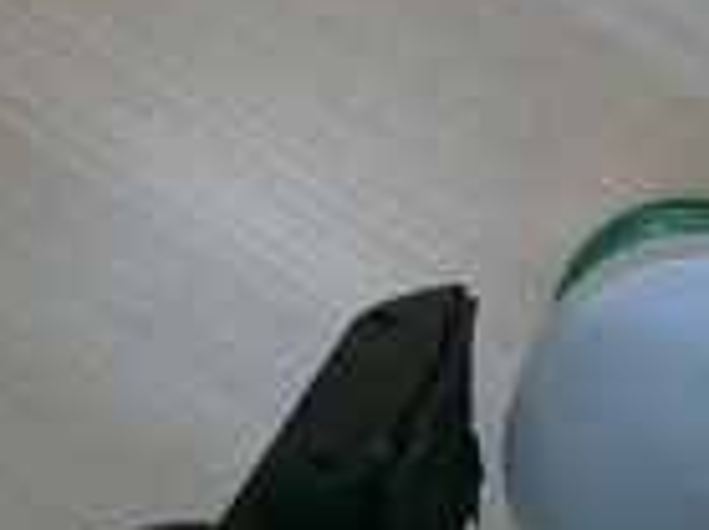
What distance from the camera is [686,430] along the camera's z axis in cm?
9.3

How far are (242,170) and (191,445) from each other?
41mm

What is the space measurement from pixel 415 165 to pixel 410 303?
6.0 cm

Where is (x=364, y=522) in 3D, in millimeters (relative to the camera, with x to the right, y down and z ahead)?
(1, 16, 71)

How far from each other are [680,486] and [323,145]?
7.7 centimetres

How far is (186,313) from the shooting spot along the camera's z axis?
16.8 cm

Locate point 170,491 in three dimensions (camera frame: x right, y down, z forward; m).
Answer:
(-0.026, 0.034, 0.173)

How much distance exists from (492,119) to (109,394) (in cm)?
6.9

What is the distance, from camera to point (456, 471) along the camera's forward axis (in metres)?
0.091

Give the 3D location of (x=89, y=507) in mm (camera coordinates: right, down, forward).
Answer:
(-38, 36, 176)

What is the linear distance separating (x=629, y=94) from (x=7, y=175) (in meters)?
0.088

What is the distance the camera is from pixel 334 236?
161 mm

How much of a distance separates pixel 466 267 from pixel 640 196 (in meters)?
0.026

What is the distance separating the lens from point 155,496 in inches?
6.84

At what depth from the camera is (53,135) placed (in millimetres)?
168

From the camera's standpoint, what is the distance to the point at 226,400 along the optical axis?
0.553 feet

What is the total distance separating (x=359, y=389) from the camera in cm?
8.4

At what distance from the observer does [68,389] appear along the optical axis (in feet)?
0.571
